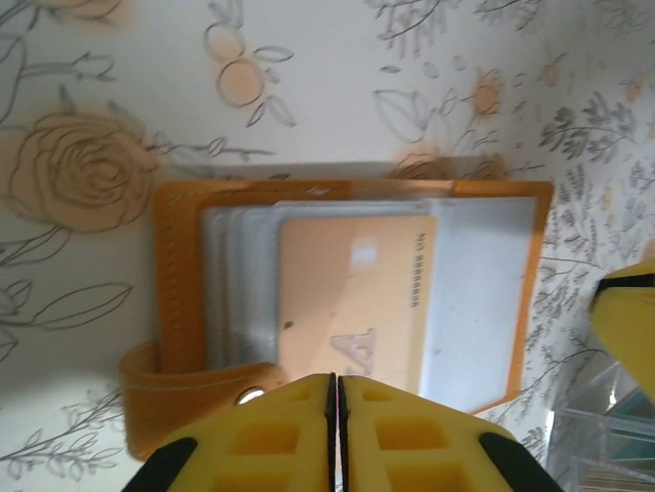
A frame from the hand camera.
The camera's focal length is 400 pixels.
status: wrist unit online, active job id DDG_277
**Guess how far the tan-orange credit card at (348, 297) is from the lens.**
12.0 centimetres from the camera.

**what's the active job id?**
the active job id is DDG_277.

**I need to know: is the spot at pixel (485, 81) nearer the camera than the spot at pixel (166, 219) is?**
no

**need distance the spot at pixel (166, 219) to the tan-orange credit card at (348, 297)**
About 5.6 centimetres apart.

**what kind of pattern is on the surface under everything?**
flowers and leafy branches

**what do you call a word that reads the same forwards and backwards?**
it's called a palindrome.

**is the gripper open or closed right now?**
the gripper looks closed, with its two fingertips touching or nearly touching.

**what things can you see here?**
a card holder with clear sleeves, a card, yellow gripper fingers, a floral surface and a clear plastic object

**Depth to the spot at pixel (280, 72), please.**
10.9 centimetres from the camera.

